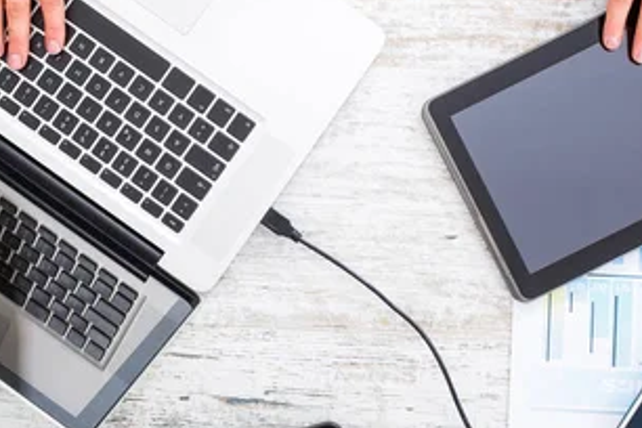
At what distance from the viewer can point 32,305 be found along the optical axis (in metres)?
0.87

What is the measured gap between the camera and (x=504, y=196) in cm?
92

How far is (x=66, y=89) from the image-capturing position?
0.89 m

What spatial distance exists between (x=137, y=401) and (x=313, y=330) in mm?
173

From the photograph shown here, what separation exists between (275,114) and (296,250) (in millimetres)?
130

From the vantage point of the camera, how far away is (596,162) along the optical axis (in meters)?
0.91

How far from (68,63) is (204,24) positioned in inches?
4.8

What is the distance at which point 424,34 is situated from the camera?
0.94m

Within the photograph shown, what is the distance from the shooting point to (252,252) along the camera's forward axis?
94 centimetres

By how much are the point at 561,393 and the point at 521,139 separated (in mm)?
234

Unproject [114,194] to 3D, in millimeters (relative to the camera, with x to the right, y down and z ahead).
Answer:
(-176, -17, 881)

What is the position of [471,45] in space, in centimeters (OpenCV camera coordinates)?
(13, -15, 94)

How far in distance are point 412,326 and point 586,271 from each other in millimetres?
157

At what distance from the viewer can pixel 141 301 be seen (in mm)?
880

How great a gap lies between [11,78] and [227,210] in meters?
0.22

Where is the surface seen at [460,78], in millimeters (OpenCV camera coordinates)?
(124, -121, 945)

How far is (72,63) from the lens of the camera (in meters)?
0.89

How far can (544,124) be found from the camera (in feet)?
2.97
